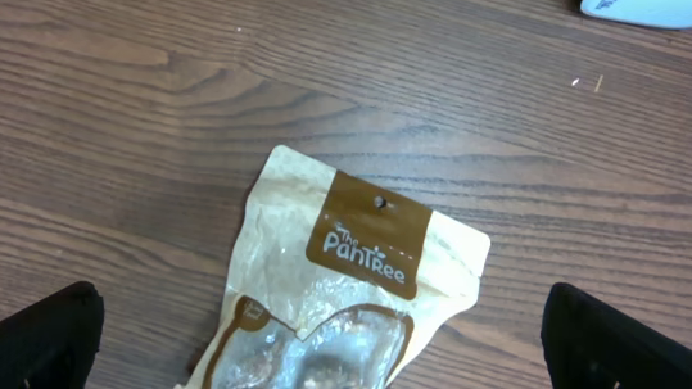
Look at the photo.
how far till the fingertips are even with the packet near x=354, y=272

0.14 m

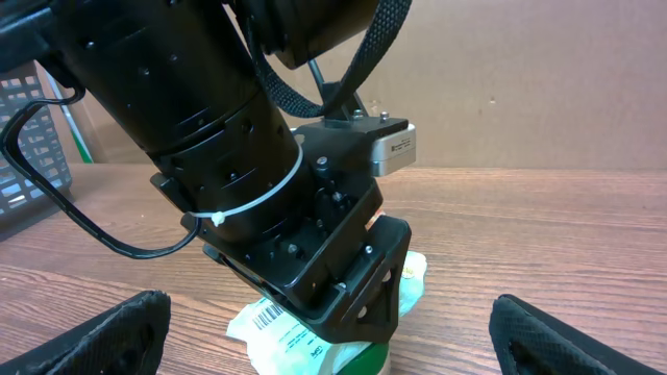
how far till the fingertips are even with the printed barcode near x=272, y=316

0.07 m

